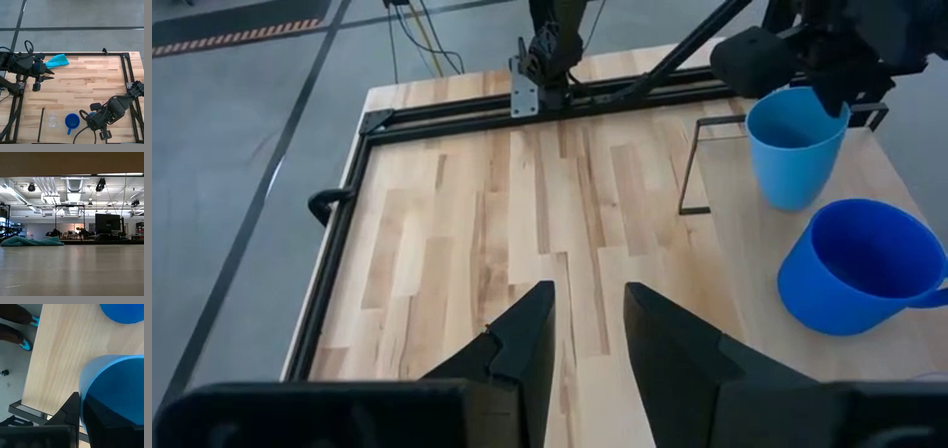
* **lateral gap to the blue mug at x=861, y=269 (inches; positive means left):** -10.1
